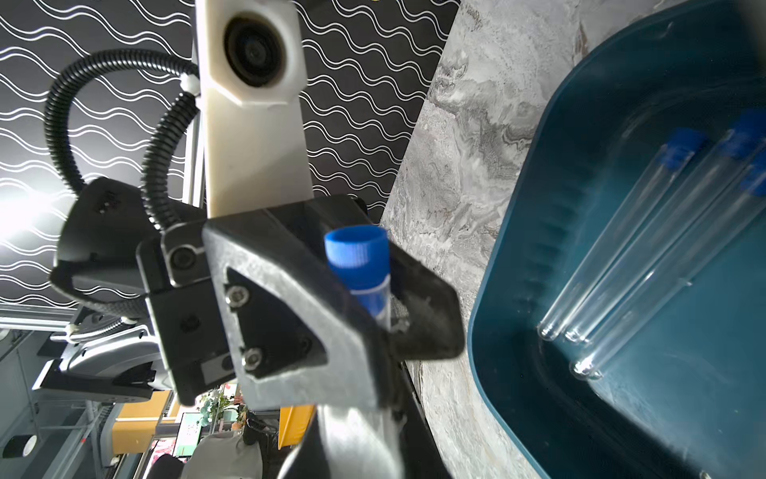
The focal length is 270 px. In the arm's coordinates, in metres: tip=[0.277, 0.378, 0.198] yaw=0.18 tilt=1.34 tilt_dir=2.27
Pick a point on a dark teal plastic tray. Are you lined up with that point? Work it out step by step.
Dark teal plastic tray: pixel (671, 418)
Spot straight below the gripper: (652, 400)
Gap right in the picture ≈ 0.004 m
Gap up in the picture ≈ -0.009 m
Picture right, in the arm's axes = (cos(yaw), sin(yaw)) = (cos(0.18), sin(0.18)) = (0.984, 0.179)
Picture up, in the arm's axes = (-sin(yaw), cos(yaw)) = (-0.179, 0.984)
Move = gap right × picture right + gap up × picture up = 0.004 × (0.984, 0.179) + (-0.009) × (-0.179, 0.984) = (0.006, -0.008) m
Goal = tip + move = (0.277, 0.378) + (0.006, -0.008) = (0.283, 0.370) m
Length of the move = √(0.006² + (-0.008)²) = 0.010 m
Lined up (within 0.02 m)? 0.010 < 0.02, so yes
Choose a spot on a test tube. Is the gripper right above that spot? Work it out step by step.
Test tube: pixel (684, 143)
Spot straight below the gripper: (652, 400)
Gap right in the picture ≈ 0.076 m
Gap up in the picture ≈ 0.121 m
Picture right, in the arm's axes = (cos(yaw), sin(yaw)) = (cos(0.18), sin(0.18)) = (0.984, 0.179)
Picture up, in the arm's axes = (-sin(yaw), cos(yaw)) = (-0.179, 0.984)
Move = gap right × picture right + gap up × picture up = 0.076 × (0.984, 0.179) + 0.121 × (-0.179, 0.984) = (0.053, 0.133) m
Goal = tip + move = (0.277, 0.378) + (0.053, 0.133) = (0.330, 0.511) m
Length of the move = √(0.053² + 0.133²) = 0.143 m
Lined up (within 0.02 m)? 0.143 ≥ 0.02, so no
